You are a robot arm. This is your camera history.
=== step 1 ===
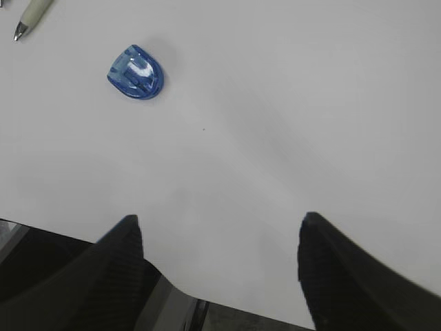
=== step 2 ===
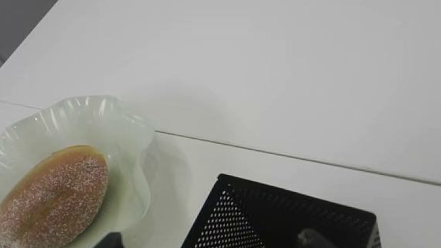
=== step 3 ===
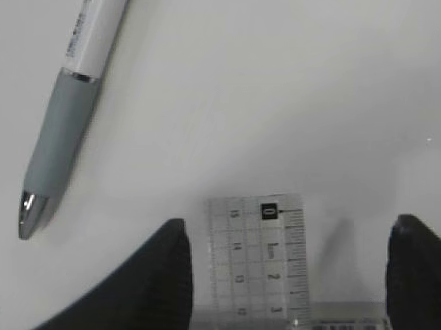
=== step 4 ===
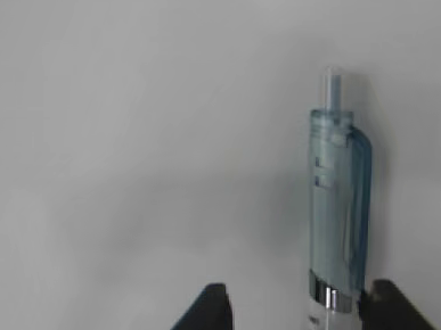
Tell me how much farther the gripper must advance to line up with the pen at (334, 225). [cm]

2.4 cm or so.

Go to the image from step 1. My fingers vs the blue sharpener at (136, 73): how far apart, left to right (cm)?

About 6.2 cm to the left, I think.

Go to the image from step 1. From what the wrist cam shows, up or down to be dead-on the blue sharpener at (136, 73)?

Move up in the image.

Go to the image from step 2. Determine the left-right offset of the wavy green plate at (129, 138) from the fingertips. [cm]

Around 6.7 cm to the left.

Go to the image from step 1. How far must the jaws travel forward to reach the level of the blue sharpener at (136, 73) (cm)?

Approximately 17.1 cm.

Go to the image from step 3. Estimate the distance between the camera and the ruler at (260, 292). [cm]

15.8 cm, roughly.

